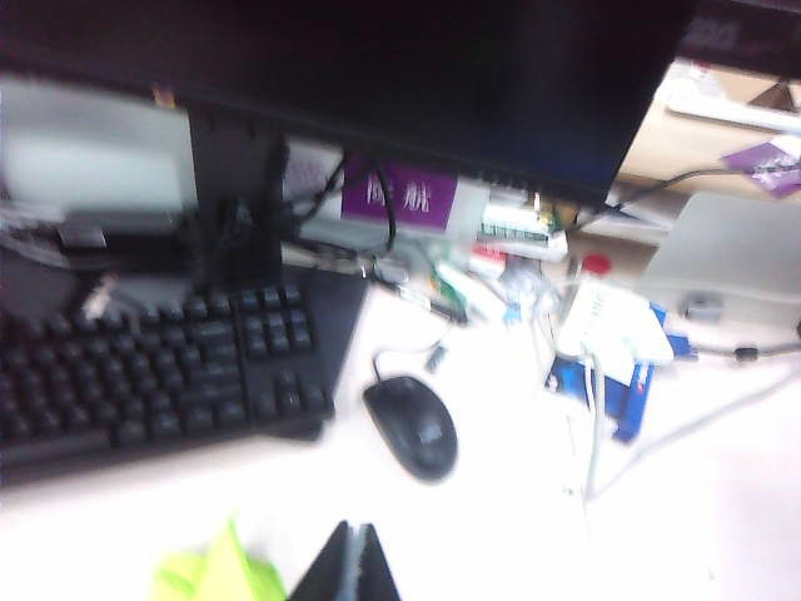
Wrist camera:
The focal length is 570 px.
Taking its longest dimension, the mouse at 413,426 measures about ten centimetres.
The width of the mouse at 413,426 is six centimetres.
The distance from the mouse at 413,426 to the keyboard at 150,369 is twenty-two centimetres.
